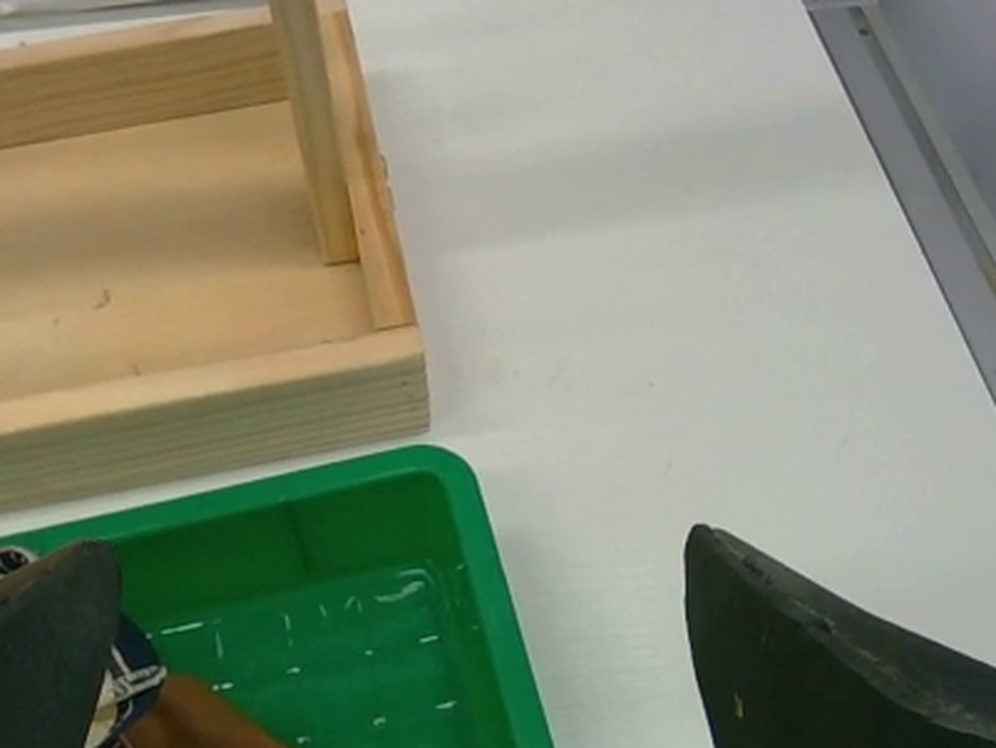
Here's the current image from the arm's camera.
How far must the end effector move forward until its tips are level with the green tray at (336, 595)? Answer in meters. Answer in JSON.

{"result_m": 0.107}

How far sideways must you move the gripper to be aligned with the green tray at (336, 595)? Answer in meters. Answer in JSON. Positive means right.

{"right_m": -0.030}

